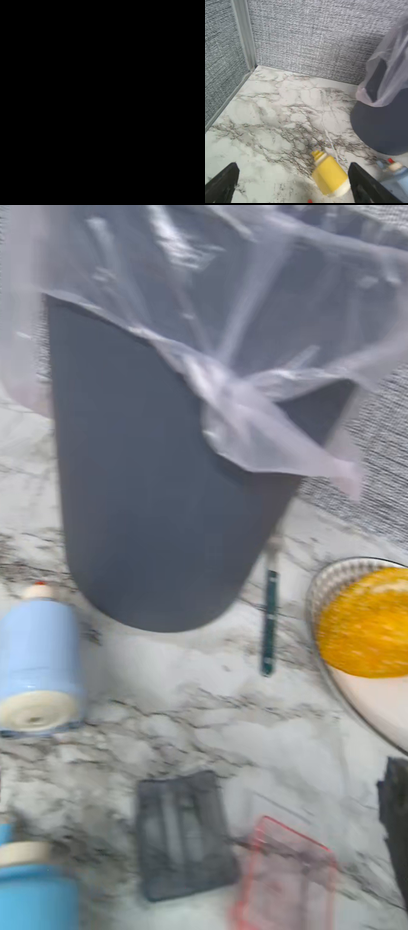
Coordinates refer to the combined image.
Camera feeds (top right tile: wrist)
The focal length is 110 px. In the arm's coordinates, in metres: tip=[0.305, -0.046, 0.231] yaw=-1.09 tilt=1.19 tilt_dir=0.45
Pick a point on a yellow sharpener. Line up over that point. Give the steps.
Yellow sharpener: at (330, 175)
Spot straight below the gripper: (283, 194)
Error right in the picture ≈ 0.086 m
Error up in the picture ≈ 0.020 m
Picture right, in the arm's axes = (cos(yaw), sin(yaw)) = (cos(-1.09), sin(-1.09)) = (0.462, -0.887)
Picture up, in the arm's axes = (-sin(yaw), cos(yaw)) = (0.887, 0.462)
Move = error right * picture right + error up * picture up = 0.086 * (0.462, -0.887) + 0.020 * (0.887, 0.462) = (0.057, -0.067) m
Target = tip + move = (0.305, -0.046) + (0.057, -0.067) = (0.362, -0.113) m
Length of the move = sqrt(0.057^2 + (-0.067)^2) = 0.088 m
Already lined up (within 0.02 m)? 0.088 >= 0.02, so no
